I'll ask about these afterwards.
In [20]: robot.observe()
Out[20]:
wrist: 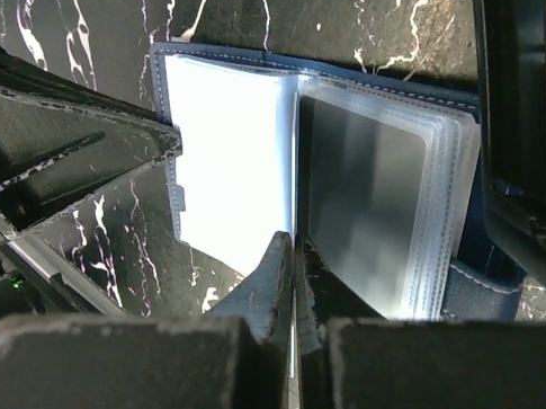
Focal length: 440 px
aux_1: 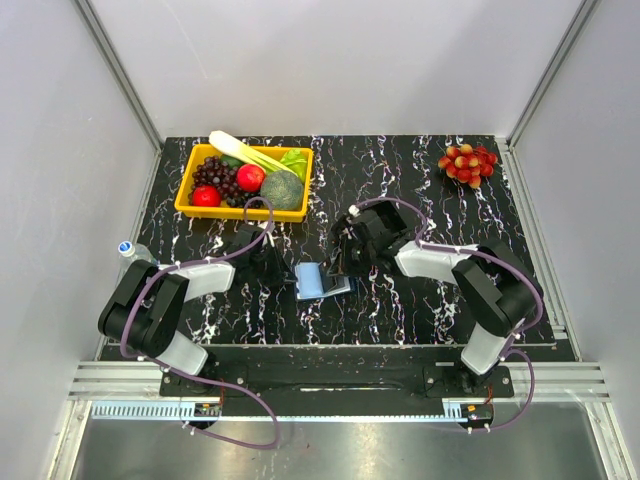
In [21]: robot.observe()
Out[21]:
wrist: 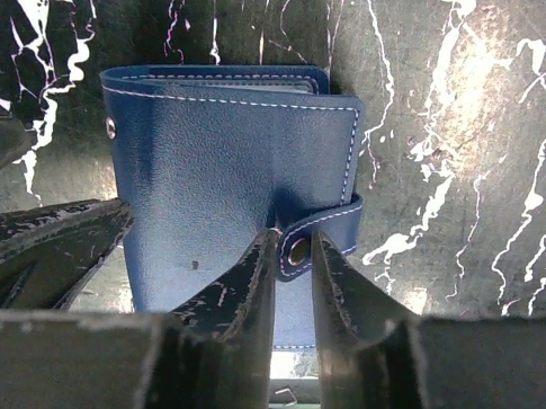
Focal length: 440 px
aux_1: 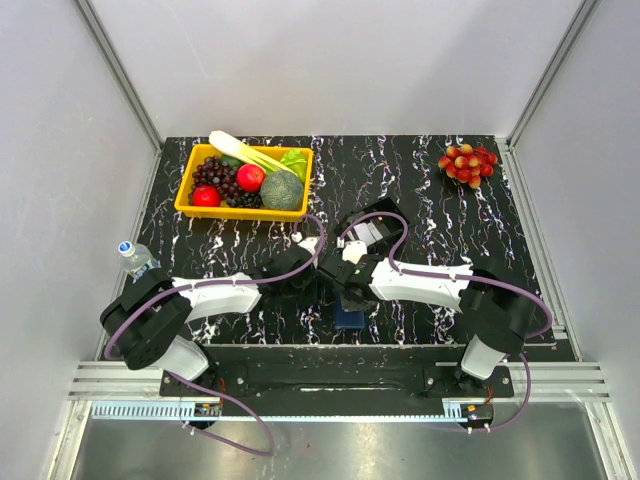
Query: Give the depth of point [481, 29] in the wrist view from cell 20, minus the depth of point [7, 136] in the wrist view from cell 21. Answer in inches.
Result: -2.1 in
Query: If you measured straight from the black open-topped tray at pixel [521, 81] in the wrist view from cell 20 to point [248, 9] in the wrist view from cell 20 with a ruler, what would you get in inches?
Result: 4.4 in
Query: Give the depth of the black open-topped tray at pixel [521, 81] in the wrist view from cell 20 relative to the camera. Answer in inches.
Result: 3.3 in
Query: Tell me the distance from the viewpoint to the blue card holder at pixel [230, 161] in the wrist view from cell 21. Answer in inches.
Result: 5.4 in
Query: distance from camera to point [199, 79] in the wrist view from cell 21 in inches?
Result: 5.5 in
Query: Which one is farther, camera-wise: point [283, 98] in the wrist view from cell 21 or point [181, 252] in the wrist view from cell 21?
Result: point [181, 252] in the wrist view from cell 21
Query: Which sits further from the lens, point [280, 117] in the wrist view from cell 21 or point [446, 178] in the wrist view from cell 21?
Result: point [446, 178] in the wrist view from cell 21
